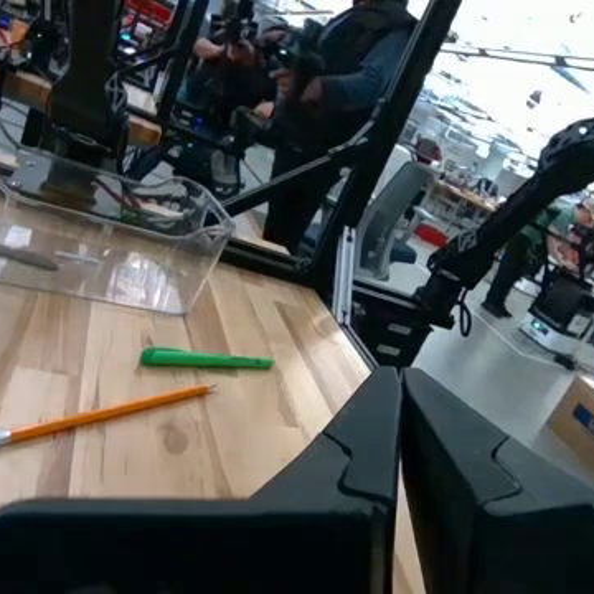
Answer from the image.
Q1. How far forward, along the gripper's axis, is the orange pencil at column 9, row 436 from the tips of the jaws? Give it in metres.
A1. approx. 0.171m

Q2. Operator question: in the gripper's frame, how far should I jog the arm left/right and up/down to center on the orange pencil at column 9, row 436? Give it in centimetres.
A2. left 21.9cm / down 12.8cm

